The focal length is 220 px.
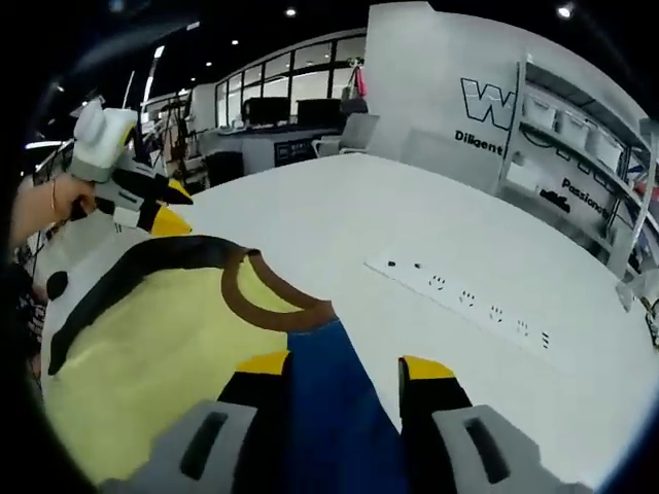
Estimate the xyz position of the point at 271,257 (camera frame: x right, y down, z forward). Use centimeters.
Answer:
(-9.8, 0.2, 30.4)

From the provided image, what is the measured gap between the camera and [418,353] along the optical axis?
197 mm

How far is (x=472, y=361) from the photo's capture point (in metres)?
0.19

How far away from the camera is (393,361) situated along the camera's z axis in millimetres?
187

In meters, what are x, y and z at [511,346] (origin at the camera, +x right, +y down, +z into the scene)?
(0.228, 0.119, 0.202)

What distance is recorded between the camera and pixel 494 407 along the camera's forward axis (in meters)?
0.14

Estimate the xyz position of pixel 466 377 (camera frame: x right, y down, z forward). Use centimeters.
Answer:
(13.2, 12.5, 17.1)

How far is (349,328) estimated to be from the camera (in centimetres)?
21.7

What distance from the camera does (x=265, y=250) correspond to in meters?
0.32

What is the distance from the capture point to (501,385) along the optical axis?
15.7 centimetres

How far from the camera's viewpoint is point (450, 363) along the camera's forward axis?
0.19 meters

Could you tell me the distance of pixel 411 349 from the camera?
0.20 meters
